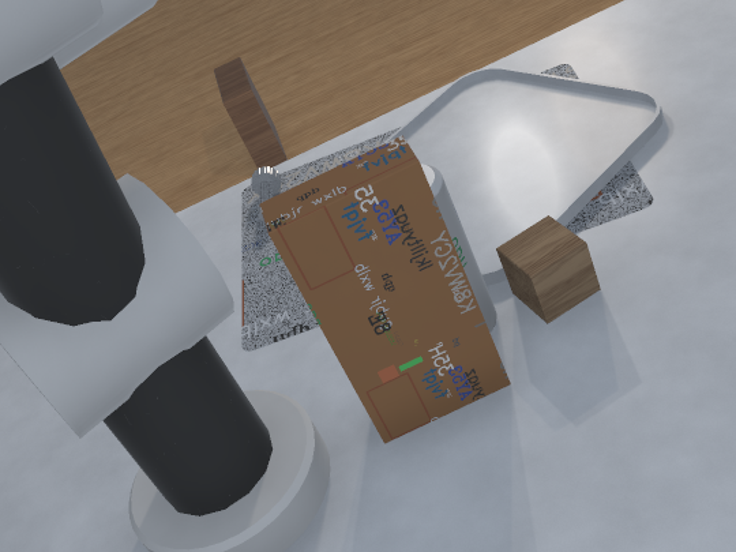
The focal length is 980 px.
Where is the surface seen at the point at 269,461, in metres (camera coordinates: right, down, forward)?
(-0.064, 0.120, 0.637)

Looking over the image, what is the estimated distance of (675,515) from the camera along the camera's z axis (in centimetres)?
54.4

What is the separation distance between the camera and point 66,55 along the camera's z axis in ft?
2.19

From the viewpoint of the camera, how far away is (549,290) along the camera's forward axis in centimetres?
67.3

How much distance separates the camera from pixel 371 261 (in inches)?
22.60

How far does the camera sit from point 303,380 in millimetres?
736

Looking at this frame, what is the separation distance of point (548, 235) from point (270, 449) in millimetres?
240

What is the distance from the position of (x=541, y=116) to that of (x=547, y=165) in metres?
0.08

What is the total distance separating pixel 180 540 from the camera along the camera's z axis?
0.61m

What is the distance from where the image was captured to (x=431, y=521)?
60.0cm

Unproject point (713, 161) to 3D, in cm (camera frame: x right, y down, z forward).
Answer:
(26.3, -8.7, 75.2)

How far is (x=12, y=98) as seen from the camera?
395 mm

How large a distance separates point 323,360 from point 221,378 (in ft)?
0.52

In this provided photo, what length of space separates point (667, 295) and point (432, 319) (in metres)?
0.17

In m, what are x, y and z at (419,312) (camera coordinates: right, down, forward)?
(0.031, 0.023, 0.604)

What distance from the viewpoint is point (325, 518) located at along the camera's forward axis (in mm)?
631

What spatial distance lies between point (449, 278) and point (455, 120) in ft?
1.19
